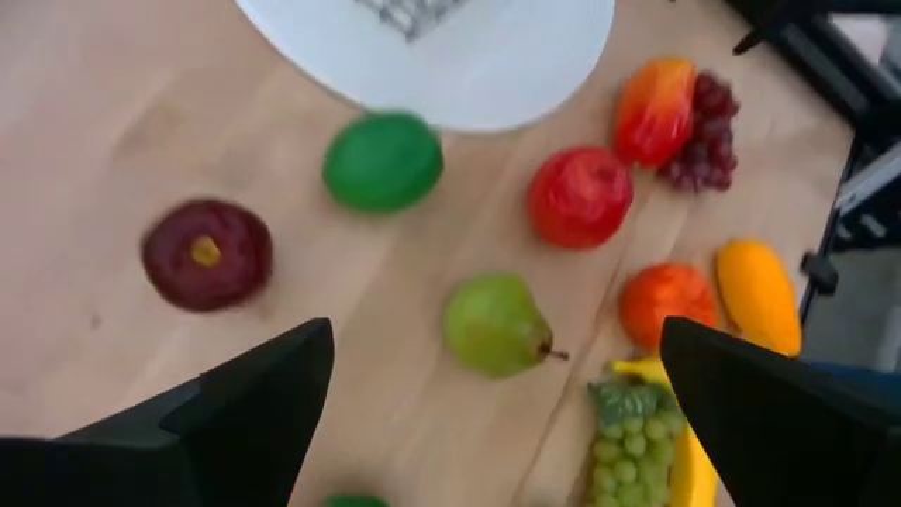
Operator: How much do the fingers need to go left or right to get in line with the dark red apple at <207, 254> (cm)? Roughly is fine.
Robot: I'd say 14 centimetres to the left.
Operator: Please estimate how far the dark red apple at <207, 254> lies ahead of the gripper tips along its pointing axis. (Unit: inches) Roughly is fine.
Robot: About 5 inches along the axis.
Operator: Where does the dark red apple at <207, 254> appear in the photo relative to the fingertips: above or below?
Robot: The dark red apple at <207, 254> appears above the fingertips in the photo.
